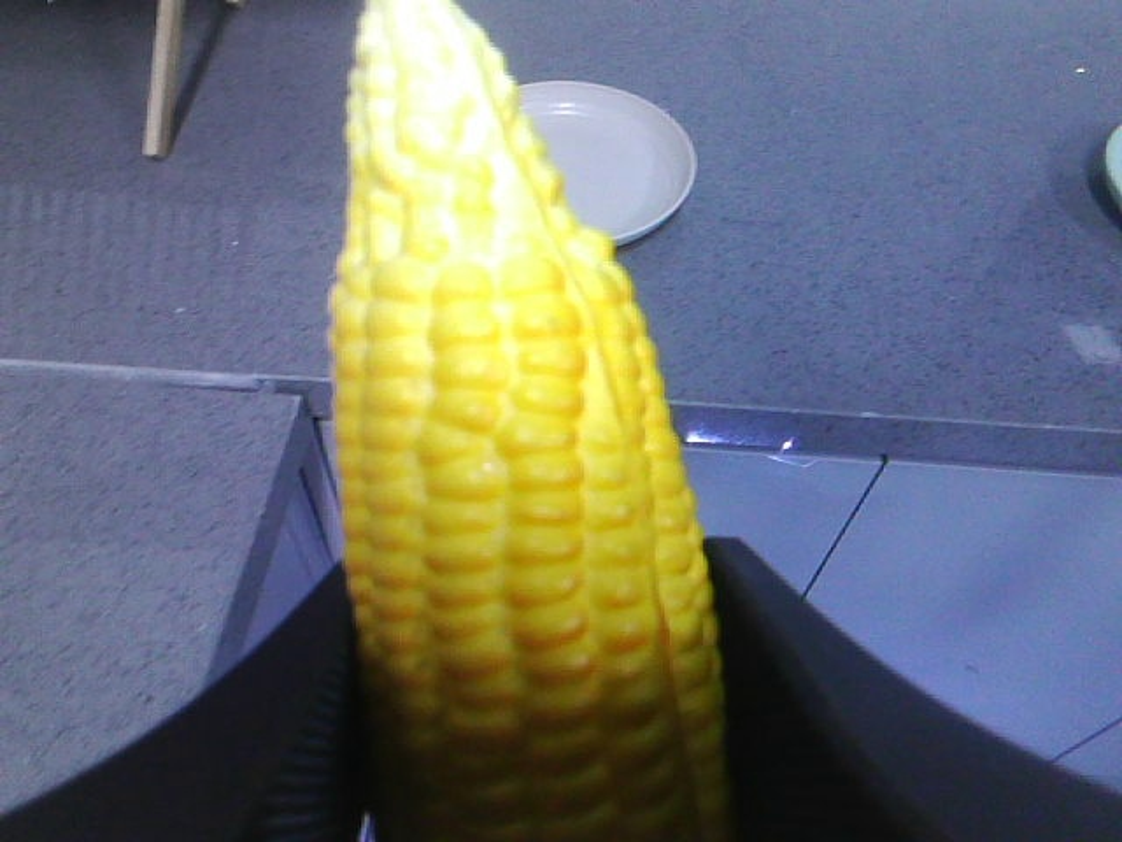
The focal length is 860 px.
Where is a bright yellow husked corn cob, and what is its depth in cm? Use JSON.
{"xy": [528, 574], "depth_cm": 8.8}
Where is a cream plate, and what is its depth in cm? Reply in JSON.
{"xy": [624, 156], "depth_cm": 73.2}
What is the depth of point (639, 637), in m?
0.090
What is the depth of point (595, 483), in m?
0.092
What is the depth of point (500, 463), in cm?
8.9
